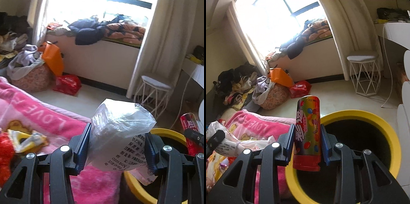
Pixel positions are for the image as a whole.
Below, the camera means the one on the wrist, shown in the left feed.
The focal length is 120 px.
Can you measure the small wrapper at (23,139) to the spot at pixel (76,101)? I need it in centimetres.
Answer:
109.6 cm
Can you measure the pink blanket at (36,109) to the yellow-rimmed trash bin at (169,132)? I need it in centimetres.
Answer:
45.2 cm
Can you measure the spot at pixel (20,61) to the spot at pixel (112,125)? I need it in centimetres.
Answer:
145.5 cm
